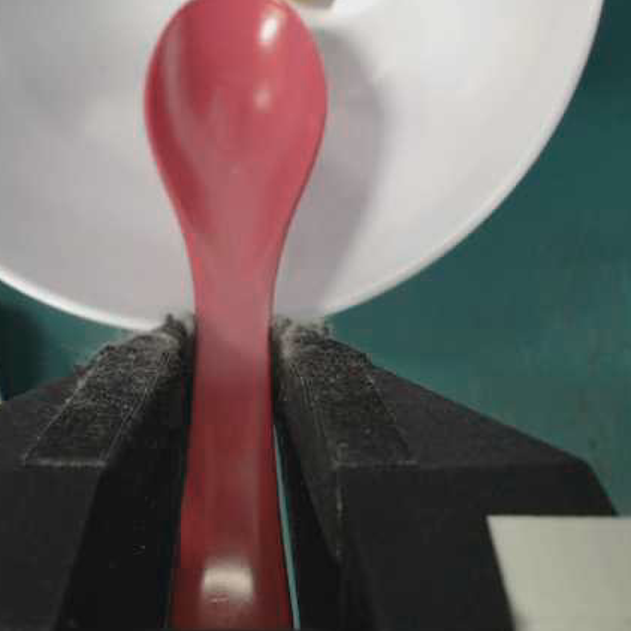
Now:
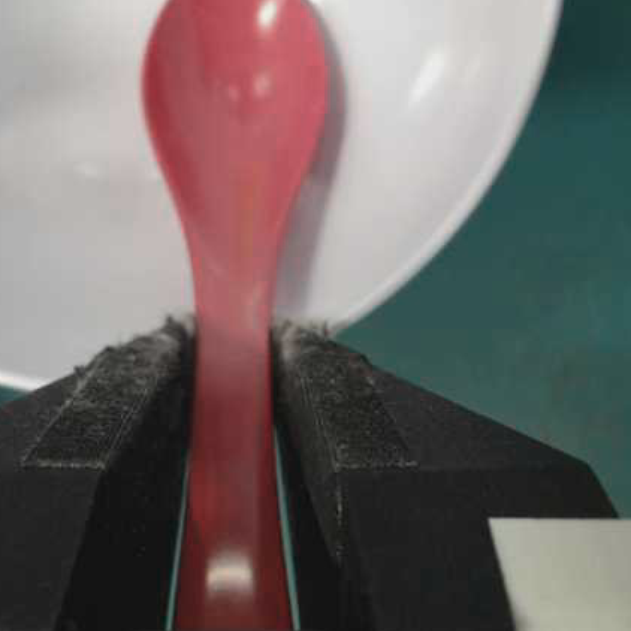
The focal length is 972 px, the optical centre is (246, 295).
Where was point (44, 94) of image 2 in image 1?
[124, 73]
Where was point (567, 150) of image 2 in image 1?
[602, 138]
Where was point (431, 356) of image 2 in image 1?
[472, 328]
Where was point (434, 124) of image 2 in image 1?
[489, 98]
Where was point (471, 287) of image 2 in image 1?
[511, 264]
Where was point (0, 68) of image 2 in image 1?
[86, 47]
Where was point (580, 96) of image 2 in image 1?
[615, 88]
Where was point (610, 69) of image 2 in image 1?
out of view
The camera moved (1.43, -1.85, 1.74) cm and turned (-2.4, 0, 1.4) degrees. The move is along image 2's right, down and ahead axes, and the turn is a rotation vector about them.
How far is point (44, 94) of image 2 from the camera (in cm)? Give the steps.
Same point in image 1: (124, 73)
Lens distortion: small
Without the rotation = (124, 73) rotated by (2.4, 0, -1.4) degrees = (117, 33)
Disparity in x = 117 - 44 = 73 px
Pixels from centre = 117 - 246 = -129 px
Depth = (focal length × move right - pixels from centre × move ahead) / disparity = (972 × 1.43 - (-129) × 1.74) / 73 = (1389.96 - (-224.46)) / 73 = 1614.42 / 73 = 22.1 cm
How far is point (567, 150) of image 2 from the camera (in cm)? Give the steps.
Same point in image 1: (602, 138)
Lens distortion: small
Without the rotation = (602, 138) rotated by (2.4, 0, -1.4) degrees = (600, 87)
Disparity in y = 87 - 150 = -63 px
Pixels from centre = 87 - 295 = -208 px
Depth = (focal length × move down - pixels from centre × move ahead) / disparity = (972 × (-1.85) - (-208) × 1.74) / (-63) = (-1798.2 - (-361.92)) / (-63) = -1436.28 / (-63) = 22.8 cm
